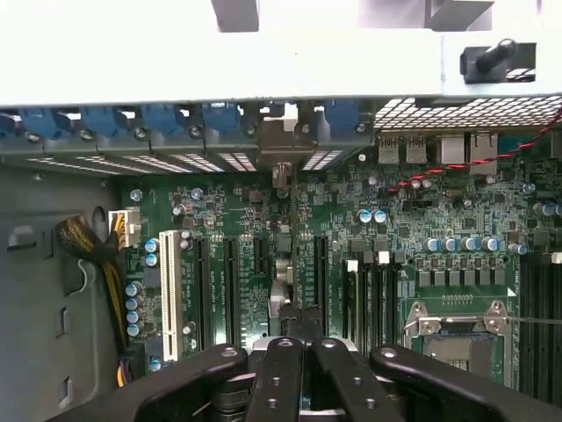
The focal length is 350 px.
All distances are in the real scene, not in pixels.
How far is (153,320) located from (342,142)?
0.18 m

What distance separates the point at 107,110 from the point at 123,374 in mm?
171

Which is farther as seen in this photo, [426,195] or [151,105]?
[426,195]

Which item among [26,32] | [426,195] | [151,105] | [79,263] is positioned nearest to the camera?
[26,32]

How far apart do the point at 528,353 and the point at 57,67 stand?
1.004ft

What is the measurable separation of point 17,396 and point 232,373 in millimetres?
120

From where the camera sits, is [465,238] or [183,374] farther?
[465,238]

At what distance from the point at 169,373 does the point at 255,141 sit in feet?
0.27

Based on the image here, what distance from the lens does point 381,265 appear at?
0.23 meters

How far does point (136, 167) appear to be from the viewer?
18.6 cm

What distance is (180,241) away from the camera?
235 millimetres

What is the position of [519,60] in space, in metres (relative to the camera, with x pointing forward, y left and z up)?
(0.088, -0.062, 0.040)

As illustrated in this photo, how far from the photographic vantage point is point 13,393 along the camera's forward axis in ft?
0.49

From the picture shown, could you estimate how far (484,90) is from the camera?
0.09 metres

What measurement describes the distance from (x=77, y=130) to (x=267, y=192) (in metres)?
0.13

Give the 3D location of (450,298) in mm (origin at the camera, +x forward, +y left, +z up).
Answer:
(239, -119, -58)

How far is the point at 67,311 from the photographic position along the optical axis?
186 mm

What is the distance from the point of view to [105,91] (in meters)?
0.09

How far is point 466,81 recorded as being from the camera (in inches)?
3.46

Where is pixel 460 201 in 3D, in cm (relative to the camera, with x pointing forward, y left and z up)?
(23.6, -12.4, 0.9)

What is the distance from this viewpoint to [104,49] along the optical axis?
0.281 feet

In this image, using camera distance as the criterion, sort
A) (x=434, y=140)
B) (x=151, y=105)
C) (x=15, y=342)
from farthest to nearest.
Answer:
(x=434, y=140)
(x=15, y=342)
(x=151, y=105)

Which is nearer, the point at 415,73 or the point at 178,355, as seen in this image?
the point at 415,73
